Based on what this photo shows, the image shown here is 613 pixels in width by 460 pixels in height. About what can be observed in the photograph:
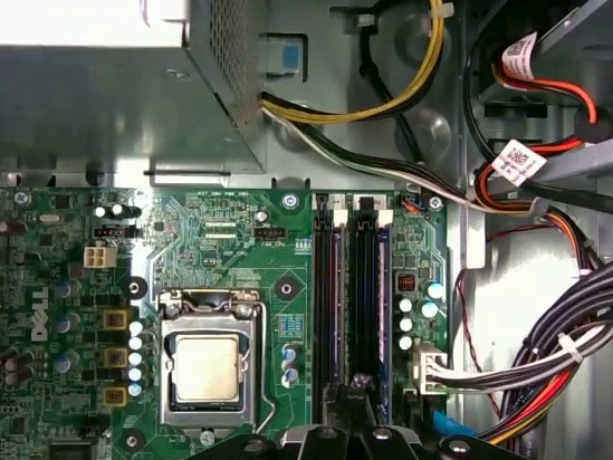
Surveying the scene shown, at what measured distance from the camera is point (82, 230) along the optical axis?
0.724ft

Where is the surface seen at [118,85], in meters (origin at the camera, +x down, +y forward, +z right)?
(-0.033, 0.101, -0.043)

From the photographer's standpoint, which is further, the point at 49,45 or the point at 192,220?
the point at 192,220

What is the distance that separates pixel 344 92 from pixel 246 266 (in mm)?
104

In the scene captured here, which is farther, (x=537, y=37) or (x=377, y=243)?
(x=377, y=243)

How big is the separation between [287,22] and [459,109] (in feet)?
0.336

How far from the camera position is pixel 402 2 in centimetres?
23.4

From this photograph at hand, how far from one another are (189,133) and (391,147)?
12.0cm

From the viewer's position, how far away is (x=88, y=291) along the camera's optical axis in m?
0.220

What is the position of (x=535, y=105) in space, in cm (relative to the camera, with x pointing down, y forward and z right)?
(-6.5, 22.7, 12.0)

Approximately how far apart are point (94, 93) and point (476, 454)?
12.2 cm

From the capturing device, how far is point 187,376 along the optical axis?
0.213 m

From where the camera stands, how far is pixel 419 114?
0.233 meters

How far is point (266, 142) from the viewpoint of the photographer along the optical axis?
23.1 cm

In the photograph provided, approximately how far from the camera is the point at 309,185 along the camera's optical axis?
0.755 ft

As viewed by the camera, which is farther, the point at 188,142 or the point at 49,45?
the point at 188,142

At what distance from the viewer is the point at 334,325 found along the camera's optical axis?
0.705 feet

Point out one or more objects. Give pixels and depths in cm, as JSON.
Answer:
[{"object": "motherboard", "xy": [221, 230], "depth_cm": 22.1}, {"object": "processor socket", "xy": [207, 364], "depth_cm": 21.3}]
